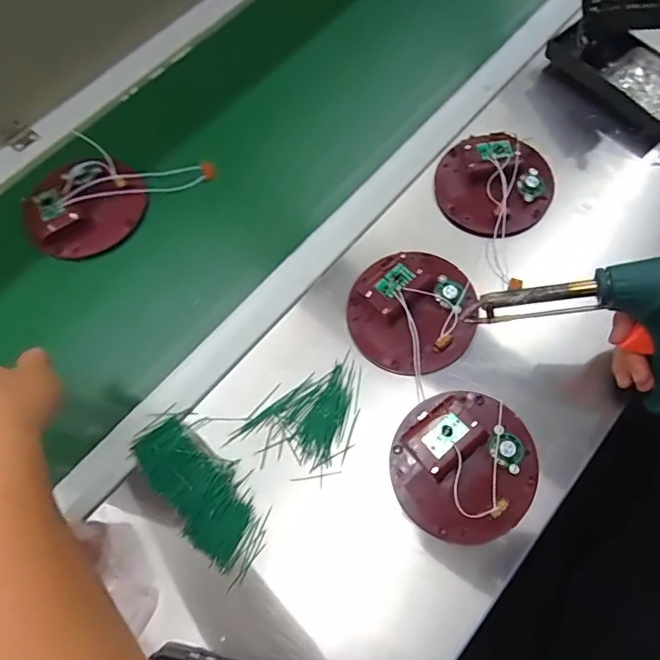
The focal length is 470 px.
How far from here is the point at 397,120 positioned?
1.223 meters

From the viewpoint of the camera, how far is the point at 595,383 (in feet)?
1.339

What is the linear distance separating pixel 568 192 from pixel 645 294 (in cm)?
24.0

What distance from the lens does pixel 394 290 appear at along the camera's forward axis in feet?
1.408

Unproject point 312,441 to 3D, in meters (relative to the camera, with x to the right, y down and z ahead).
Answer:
(-0.011, 0.098, 0.412)

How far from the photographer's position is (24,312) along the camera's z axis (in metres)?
0.556

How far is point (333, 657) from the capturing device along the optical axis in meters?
0.491

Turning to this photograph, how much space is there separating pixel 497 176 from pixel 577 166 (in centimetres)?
10.7

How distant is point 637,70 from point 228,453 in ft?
1.941

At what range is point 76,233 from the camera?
527mm

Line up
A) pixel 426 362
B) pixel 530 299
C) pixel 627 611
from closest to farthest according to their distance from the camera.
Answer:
pixel 530 299
pixel 426 362
pixel 627 611

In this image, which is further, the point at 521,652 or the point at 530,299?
the point at 521,652

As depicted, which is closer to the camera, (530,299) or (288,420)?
(530,299)

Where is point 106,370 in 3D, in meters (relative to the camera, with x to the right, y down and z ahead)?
(-0.243, 0.047, 0.571)

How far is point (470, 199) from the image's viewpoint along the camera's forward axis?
0.471 metres

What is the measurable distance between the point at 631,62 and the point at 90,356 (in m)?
0.689

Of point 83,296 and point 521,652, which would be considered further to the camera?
point 83,296

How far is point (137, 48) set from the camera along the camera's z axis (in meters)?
0.725

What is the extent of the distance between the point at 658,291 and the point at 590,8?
365 millimetres

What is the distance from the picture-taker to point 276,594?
1.675ft

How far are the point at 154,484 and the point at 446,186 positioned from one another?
0.391m

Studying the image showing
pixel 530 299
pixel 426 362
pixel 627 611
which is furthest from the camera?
pixel 627 611

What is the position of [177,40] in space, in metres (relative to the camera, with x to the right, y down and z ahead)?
(-0.208, -0.414, 0.731)
